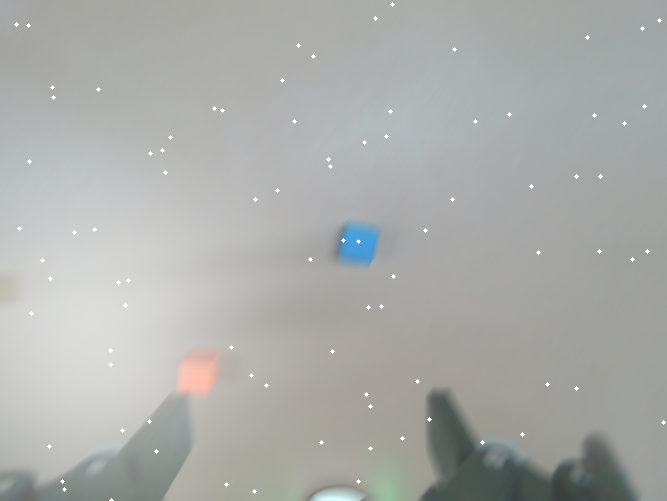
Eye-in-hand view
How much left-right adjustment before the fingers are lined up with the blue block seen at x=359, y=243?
Roughly 5.0 cm to the right.

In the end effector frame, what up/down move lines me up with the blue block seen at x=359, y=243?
Target offset 2.2 cm up.

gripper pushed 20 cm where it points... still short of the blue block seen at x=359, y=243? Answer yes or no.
yes

